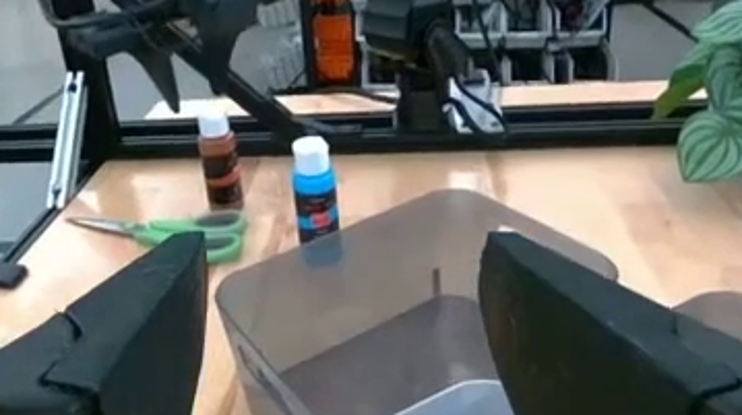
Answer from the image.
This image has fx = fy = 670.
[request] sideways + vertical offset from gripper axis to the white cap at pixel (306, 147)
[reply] right 1.5 centimetres, down 13.1 centimetres
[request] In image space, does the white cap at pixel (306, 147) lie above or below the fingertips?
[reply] above
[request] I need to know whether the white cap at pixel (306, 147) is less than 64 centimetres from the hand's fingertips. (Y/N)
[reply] Y
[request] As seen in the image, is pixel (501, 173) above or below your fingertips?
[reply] above
